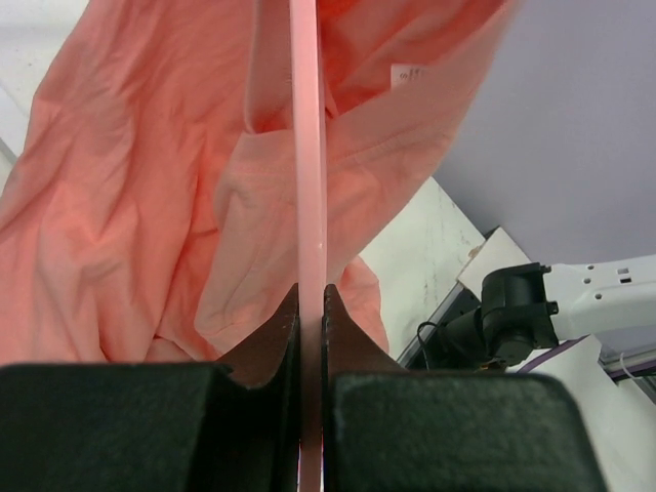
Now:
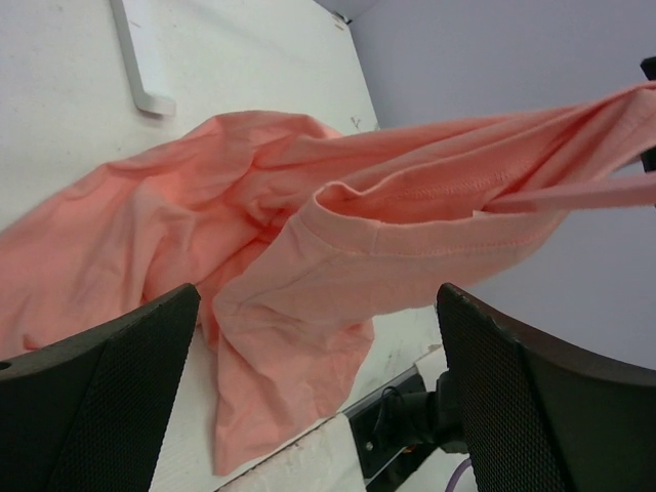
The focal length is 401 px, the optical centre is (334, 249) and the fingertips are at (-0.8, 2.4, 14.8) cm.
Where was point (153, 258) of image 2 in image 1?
[100, 337]
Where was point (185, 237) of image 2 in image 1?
[122, 287]
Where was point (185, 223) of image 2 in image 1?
[116, 276]
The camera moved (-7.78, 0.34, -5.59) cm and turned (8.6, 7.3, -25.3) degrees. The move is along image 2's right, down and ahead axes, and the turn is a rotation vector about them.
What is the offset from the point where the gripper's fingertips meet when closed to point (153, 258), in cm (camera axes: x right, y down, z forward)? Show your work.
Match in image 1: (100, 337)
Lens distortion: small
With the camera's turn undone = (100, 337) rotated by (-8.6, -7.3, 25.3) degrees = (-12, 276)
Disparity in x = -12 - 153 = -165 px
Pixels from centre = -12 - 334 = -346 px
Depth = (focal length * move right - pixels from centre * move ahead) / disparity = (401 * (-7.78) - (-346) * (-5.59)) / (-165) = (-3119.78 - 1934.14) / (-165) = -5053.92 / (-165) = 30.6 cm
Right of the camera: about -14.0 cm
Down from the camera: about 0.7 cm
Offset = (right, down, depth) - fingertips = (-14.0, 0.7, 30.6) - (-0.8, 2.4, 14.8) = (-13.2, -1.7, 15.8) cm
If I closed now, would that point be between the fingertips? no
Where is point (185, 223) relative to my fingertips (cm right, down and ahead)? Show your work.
Match in image 1: (116, 276)
Lens distortion: small
With the camera's turn undone = (116, 276) rotated by (-8.6, -7.3, 25.3) degrees = (42, 223)
Disparity in x = 42 - 185 = -143 px
Pixels from centre = 42 - 334 = -292 px
Depth = (focal length * move right - pixels from centre * move ahead) / disparity = (401 * (-7.78) - (-292) * (-5.59)) / (-143) = (-3119.78 - 1632.28) / (-143) = -4752.06 / (-143) = 33.2 cm
Right of the camera: about -12.5 cm
Down from the camera: about -2.1 cm
Offset = (right, down, depth) - fingertips = (-12.5, -2.1, 33.2) - (-0.8, 2.4, 14.8) = (-11.7, -4.5, 18.4) cm
If I closed now, would that point be between the fingertips? no
